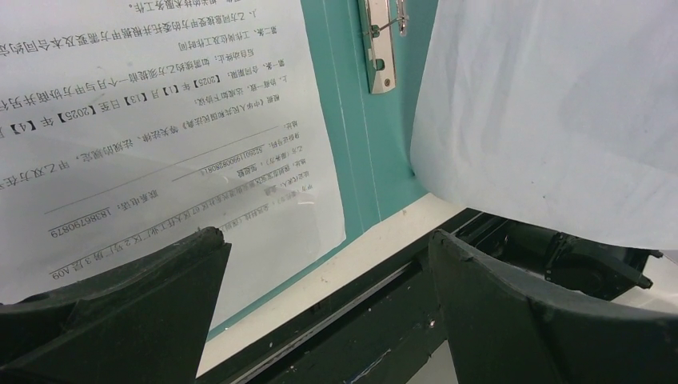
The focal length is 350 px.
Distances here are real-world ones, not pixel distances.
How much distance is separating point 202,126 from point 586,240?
0.421 metres

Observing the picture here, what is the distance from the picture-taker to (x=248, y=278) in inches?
8.51

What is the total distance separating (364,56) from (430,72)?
1.96 inches

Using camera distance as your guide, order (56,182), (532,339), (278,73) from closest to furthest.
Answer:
(532,339), (56,182), (278,73)

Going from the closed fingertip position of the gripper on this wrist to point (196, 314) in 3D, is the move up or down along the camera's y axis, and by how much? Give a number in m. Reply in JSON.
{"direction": "down", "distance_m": 0.024}

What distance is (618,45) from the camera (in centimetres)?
19.3

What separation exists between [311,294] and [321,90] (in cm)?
14.7

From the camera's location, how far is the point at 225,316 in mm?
211

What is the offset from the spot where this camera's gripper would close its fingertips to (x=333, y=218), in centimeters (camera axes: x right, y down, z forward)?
(0.2, -0.1, 10.4)

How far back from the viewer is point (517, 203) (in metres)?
0.262

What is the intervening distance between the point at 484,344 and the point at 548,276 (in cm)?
39.1

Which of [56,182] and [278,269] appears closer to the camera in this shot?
[56,182]

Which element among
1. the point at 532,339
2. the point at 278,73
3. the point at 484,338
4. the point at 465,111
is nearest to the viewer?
the point at 532,339

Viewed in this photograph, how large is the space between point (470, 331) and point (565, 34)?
19.2 cm

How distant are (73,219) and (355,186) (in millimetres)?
172

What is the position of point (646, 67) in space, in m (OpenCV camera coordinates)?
(0.174, -0.072, 0.192)

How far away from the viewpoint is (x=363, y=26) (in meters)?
0.232

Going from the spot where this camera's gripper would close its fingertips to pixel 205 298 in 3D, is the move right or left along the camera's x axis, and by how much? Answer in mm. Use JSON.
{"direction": "left", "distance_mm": 43}

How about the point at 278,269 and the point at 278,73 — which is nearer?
the point at 278,73

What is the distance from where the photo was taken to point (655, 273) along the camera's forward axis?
360 mm

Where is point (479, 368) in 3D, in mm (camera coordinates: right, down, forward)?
(40, 48, 96)

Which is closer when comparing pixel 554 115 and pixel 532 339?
pixel 532 339

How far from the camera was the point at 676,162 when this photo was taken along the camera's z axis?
208mm

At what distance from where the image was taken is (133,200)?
6.41 inches

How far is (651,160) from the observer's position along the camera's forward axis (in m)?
0.213

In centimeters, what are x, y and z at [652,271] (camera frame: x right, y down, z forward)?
(33.3, 7.9, 36.1)

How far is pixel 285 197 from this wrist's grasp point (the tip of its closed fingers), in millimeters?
79
